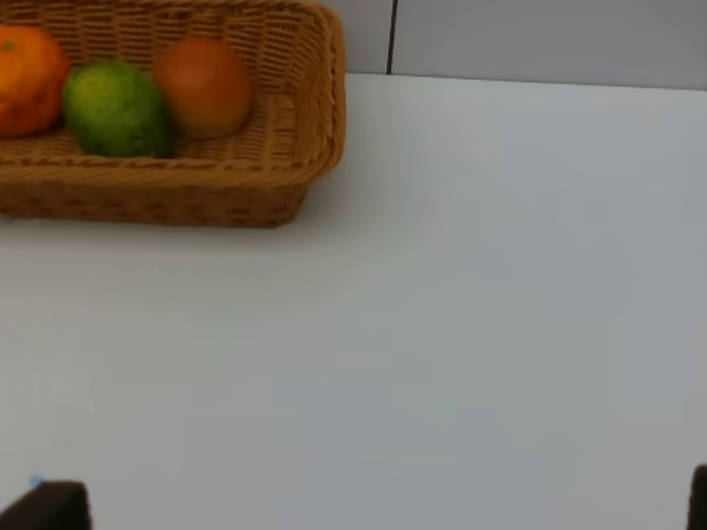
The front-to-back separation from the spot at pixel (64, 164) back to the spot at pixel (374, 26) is 165 mm.
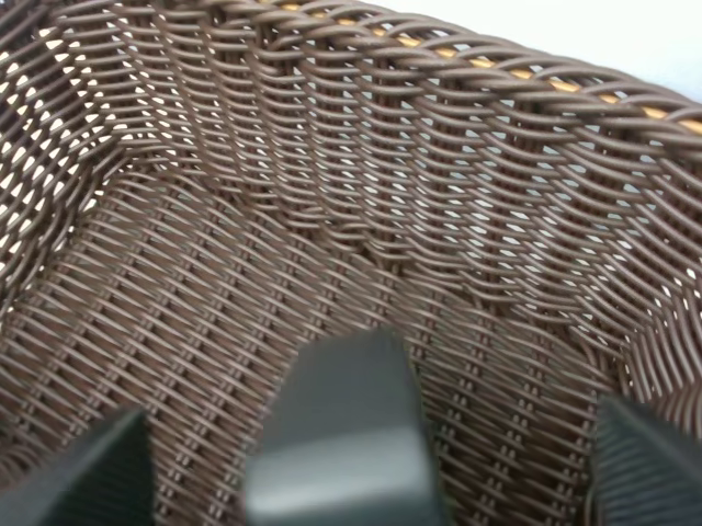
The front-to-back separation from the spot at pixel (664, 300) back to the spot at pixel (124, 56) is 60 mm.
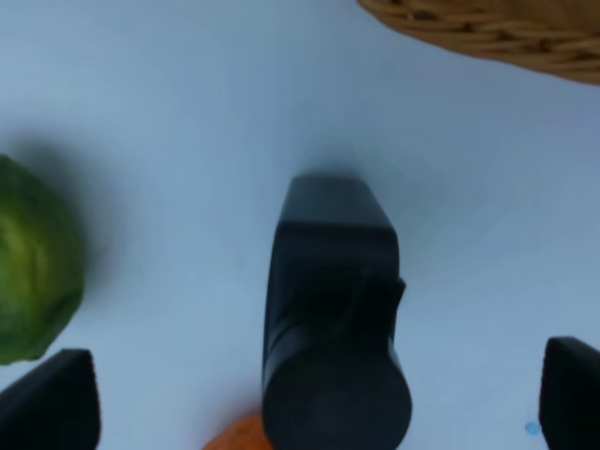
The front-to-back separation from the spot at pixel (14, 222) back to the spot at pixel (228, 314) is 55 mm.
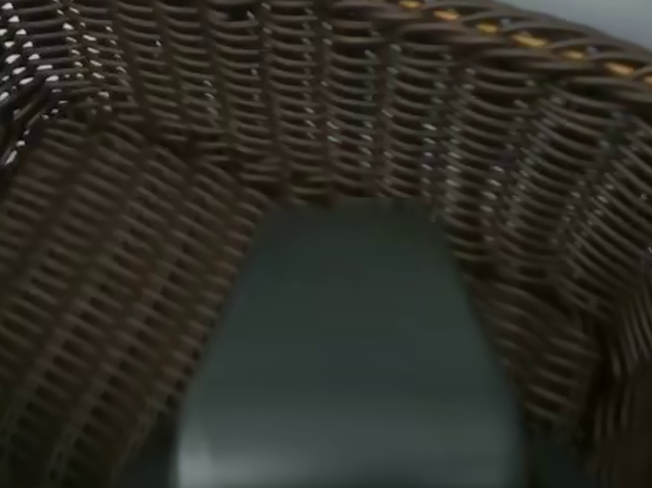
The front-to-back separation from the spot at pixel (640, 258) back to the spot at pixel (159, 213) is 71 mm.
